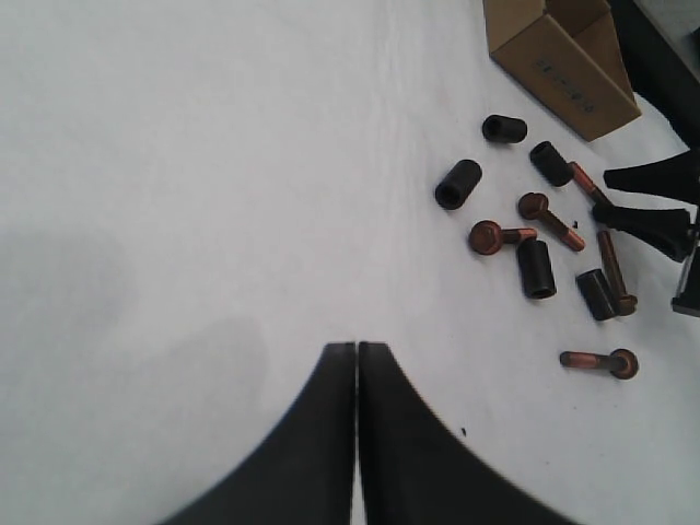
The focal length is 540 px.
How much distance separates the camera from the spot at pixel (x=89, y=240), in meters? About 0.172 m from the camera.
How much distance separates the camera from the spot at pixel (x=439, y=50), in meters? About 0.378 m from the camera.
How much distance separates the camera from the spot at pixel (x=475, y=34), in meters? About 0.428 m from the camera.
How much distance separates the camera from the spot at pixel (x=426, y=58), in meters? About 0.361 m from the camera.
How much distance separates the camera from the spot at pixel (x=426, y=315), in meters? About 0.264 m from the camera.
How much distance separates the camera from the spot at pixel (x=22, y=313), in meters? About 0.153 m from the camera.
